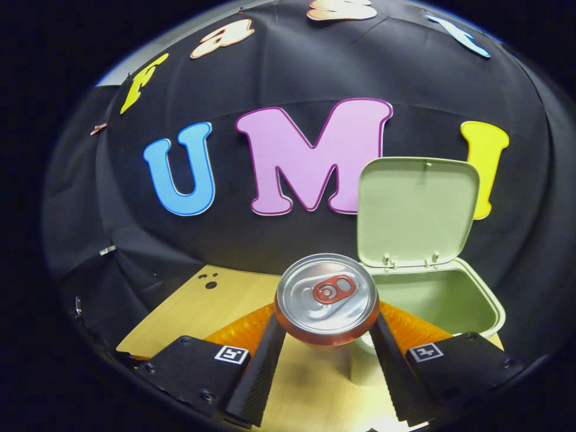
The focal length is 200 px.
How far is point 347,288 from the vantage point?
10.0cm

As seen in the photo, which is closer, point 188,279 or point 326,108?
point 326,108

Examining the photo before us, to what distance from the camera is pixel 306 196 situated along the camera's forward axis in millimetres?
458

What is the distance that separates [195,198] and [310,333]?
555mm

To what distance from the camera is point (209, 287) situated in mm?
704

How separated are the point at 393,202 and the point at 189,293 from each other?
816 millimetres

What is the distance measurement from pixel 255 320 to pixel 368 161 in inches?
15.32

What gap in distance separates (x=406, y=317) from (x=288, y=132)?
41.7cm

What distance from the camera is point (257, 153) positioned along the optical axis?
432 mm

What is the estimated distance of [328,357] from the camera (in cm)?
34.7

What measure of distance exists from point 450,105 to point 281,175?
0.453m

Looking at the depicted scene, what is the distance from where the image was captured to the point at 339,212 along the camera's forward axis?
45.9 cm

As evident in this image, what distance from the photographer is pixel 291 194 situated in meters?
0.468

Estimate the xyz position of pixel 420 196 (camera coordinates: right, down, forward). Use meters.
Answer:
(0.186, -0.034, 0.224)

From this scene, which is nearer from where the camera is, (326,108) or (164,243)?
(326,108)

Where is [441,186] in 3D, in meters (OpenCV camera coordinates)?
(0.214, -0.051, 0.206)

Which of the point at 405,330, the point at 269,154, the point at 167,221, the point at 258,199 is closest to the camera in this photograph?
the point at 405,330

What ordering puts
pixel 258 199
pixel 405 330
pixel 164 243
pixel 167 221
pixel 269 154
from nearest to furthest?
1. pixel 405 330
2. pixel 269 154
3. pixel 258 199
4. pixel 167 221
5. pixel 164 243

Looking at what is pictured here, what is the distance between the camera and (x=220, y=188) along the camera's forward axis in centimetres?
51.2

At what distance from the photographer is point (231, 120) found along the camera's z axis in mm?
403

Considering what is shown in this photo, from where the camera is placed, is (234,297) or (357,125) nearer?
(357,125)

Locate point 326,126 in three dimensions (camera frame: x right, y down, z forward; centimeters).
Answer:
(7.2, -21.4, 36.0)

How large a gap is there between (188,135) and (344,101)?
41.1 cm
